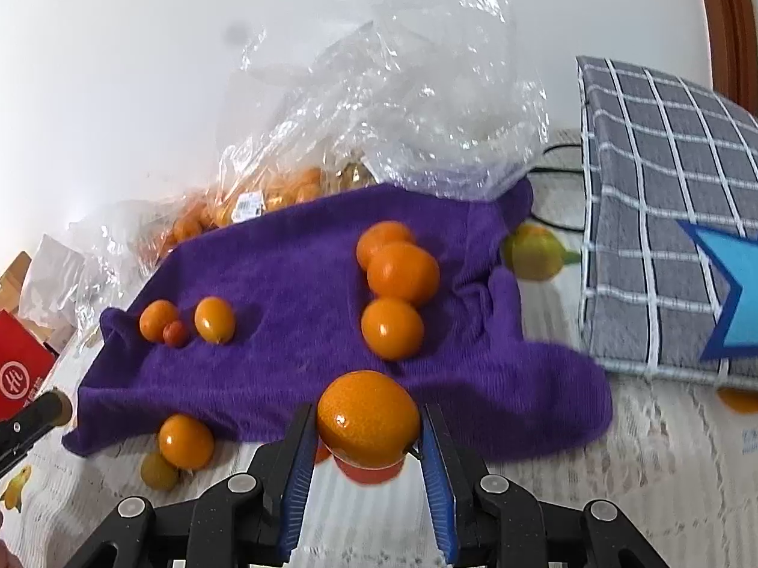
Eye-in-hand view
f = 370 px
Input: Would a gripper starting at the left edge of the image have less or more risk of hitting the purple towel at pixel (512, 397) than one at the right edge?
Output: less
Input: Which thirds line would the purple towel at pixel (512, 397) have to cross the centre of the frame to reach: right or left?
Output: left
